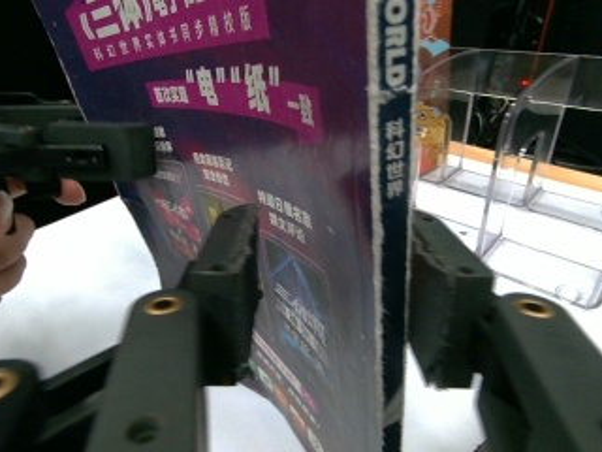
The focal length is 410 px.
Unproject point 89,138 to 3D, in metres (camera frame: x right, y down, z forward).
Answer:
(-0.086, -0.036, 0.163)

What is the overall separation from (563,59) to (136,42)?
0.33 metres

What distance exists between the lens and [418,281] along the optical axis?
82mm

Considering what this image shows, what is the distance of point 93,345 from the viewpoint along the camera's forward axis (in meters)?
0.28

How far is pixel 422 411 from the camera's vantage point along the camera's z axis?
0.22 metres

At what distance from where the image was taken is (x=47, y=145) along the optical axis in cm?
16.0

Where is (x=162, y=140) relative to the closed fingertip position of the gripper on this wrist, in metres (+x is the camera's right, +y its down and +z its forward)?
(-0.063, -0.042, 0.054)

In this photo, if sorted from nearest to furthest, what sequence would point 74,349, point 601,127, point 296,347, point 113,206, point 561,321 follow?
point 561,321, point 296,347, point 74,349, point 113,206, point 601,127

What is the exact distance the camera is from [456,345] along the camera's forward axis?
76 mm

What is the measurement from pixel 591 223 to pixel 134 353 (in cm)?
39.0

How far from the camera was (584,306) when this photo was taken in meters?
0.27

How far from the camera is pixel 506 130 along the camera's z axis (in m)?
0.26

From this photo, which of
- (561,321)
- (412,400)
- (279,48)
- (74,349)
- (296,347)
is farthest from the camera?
(74,349)

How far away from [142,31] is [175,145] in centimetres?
4.2

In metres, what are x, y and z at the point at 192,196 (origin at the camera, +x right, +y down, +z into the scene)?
(-0.045, -0.012, 0.169)

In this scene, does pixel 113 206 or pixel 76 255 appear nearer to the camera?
pixel 76 255

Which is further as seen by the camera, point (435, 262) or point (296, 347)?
point (296, 347)

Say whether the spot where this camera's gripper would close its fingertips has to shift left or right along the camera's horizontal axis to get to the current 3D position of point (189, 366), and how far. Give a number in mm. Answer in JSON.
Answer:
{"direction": "left", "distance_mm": 22}

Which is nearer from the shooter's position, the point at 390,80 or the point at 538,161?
the point at 390,80

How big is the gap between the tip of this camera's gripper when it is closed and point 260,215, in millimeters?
26

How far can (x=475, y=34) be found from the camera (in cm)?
139.1

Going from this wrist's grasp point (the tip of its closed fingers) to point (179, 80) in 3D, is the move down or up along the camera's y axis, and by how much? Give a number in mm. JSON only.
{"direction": "up", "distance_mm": 55}

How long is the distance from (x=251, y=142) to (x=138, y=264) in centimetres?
27.3

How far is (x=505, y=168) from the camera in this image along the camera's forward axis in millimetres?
282

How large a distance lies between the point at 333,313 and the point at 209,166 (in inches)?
2.74

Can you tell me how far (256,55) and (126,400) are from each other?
0.08 m

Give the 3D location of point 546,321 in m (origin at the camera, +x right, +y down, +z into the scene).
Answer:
(0.039, 0.015, 0.066)
